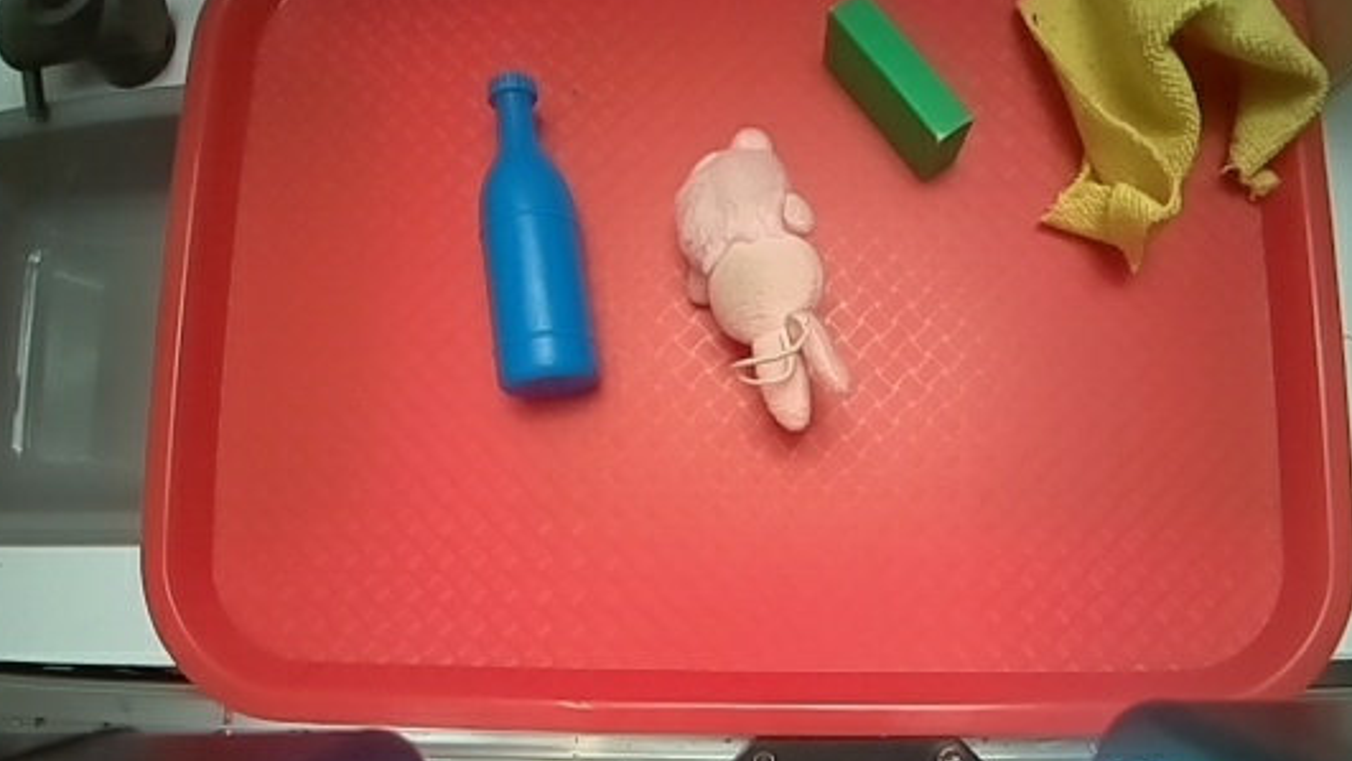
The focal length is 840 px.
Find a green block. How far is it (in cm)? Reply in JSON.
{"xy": [892, 82], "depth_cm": 27.4}
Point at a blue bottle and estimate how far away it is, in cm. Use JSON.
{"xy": [538, 273], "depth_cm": 27.1}
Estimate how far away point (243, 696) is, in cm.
28.0
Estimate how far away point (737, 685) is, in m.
0.282
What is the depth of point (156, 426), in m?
0.287
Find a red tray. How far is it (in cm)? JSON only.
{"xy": [729, 599], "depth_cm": 28.9}
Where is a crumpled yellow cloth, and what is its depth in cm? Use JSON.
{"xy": [1164, 77], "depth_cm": 26.6}
